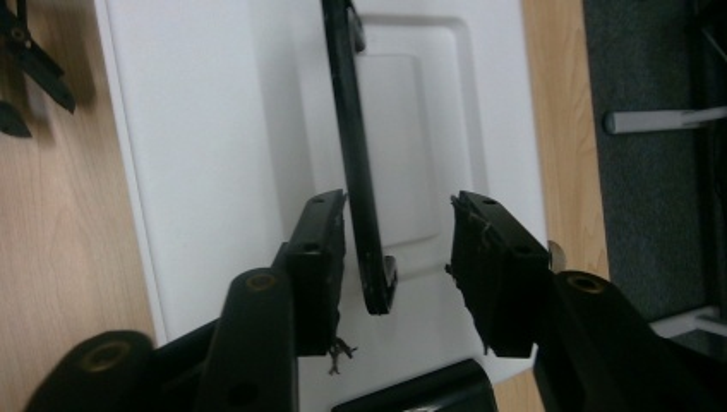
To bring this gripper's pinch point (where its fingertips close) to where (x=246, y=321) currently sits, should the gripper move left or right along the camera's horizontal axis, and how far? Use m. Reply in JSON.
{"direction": "left", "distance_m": 0.027}

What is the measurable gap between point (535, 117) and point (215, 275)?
0.340m

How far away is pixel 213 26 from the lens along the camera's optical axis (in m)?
0.137

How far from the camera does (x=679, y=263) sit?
4.430ft

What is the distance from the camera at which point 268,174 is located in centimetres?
14.3

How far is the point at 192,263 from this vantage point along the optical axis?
5.24 inches

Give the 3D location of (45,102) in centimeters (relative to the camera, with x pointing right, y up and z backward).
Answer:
(-19.7, 6.4, -23.0)

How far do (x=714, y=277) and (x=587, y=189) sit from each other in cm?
153.5

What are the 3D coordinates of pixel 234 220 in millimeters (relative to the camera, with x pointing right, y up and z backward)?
(-48, -6, -139)

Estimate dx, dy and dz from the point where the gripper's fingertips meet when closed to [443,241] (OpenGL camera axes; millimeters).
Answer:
(27, -10, -56)

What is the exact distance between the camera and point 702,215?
1.389 meters

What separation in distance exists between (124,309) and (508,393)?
34.6cm

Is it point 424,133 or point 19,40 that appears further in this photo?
point 19,40

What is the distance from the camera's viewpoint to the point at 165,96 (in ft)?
0.431

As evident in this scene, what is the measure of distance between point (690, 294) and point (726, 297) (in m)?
0.182

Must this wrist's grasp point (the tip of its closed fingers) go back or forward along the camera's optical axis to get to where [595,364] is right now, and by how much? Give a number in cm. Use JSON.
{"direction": "back", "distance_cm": 6.0}

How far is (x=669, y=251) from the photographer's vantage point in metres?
1.333

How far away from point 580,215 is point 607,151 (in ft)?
3.375

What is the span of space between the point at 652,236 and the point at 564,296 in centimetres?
158.0

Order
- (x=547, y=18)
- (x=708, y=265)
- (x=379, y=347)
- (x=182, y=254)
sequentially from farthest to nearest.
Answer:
(x=708, y=265)
(x=547, y=18)
(x=379, y=347)
(x=182, y=254)

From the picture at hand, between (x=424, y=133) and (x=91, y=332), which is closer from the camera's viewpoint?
(x=424, y=133)

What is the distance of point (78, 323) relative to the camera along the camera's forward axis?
0.787ft

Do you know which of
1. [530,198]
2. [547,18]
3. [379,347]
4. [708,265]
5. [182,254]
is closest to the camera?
[182,254]

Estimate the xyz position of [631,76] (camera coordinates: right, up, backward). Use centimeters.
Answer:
(90.9, 43.6, -124.9)

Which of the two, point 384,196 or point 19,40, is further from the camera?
point 19,40

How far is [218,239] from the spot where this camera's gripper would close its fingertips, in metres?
0.066

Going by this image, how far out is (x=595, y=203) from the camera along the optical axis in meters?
0.397
